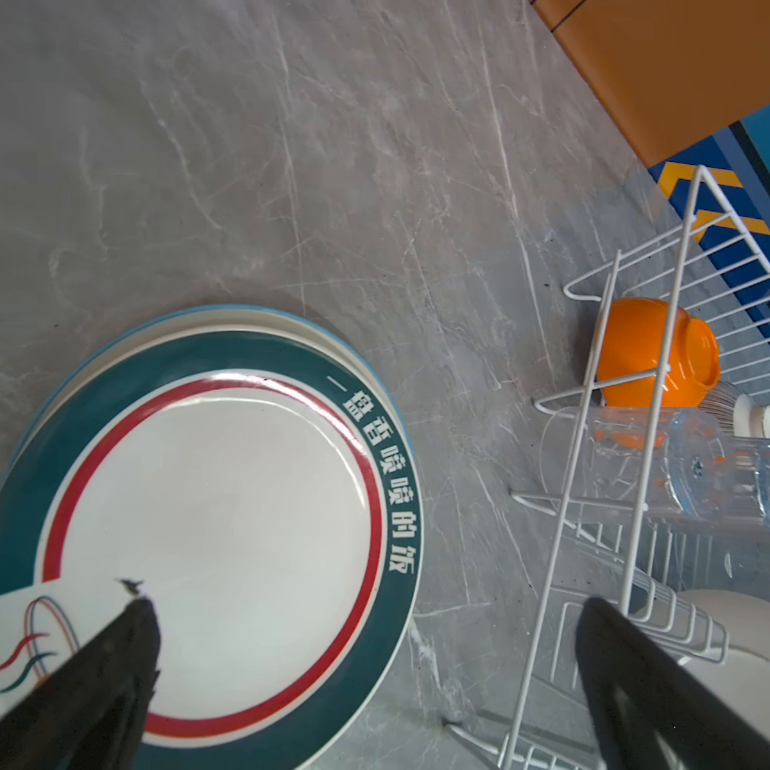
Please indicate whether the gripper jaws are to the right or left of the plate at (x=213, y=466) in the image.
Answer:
right
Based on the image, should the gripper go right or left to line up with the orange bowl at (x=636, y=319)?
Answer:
right
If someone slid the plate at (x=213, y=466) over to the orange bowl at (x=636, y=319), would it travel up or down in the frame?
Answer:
up
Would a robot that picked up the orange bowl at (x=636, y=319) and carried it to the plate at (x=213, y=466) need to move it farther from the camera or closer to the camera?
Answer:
closer
